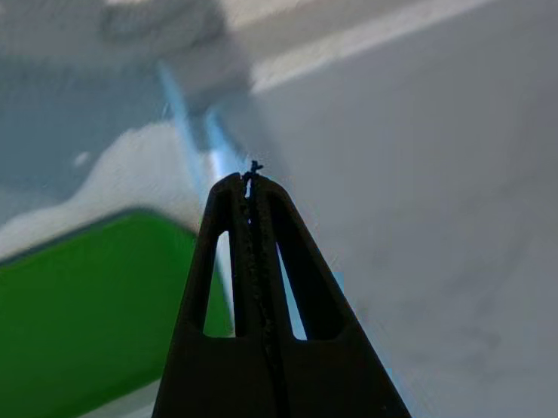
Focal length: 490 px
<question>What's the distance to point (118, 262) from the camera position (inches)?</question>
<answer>About 13.8 in.</answer>
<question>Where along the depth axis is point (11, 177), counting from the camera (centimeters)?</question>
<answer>About 27.8 cm.</answer>
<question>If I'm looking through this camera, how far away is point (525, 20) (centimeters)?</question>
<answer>About 32.8 cm.</answer>
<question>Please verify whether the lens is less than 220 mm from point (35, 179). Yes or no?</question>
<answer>No.</answer>
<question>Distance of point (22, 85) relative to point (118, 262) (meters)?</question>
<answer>About 0.151 m.</answer>
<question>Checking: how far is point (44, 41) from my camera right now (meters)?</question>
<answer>About 0.234 m.</answer>
